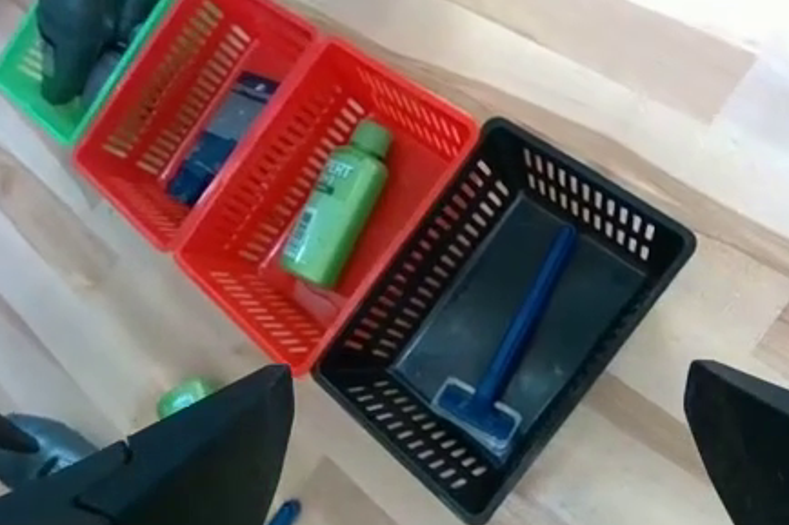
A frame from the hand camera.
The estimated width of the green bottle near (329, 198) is 35 mm.
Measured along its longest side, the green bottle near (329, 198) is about 99 mm.
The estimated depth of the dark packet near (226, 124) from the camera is 380 mm.
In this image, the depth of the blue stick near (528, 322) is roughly 300 mm.
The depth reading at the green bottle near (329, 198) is 334 mm.
